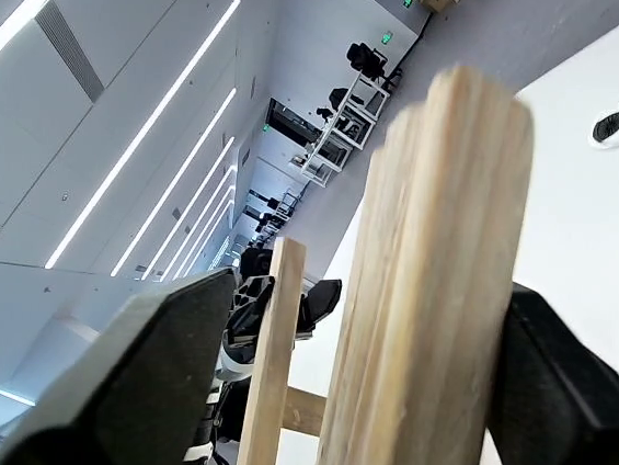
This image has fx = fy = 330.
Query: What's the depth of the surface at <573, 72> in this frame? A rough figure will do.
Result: 14 inches, roughly.
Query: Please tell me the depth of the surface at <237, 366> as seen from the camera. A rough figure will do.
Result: The surface at <237, 366> sits about 11 inches away.
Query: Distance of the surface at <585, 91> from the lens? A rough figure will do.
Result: It's roughly 13 inches from the lens.
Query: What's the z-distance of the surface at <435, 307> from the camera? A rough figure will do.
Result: 2 inches, roughly.
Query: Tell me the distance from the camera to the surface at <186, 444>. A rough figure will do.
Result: 3 inches or so.
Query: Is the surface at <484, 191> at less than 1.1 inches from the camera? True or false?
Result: False
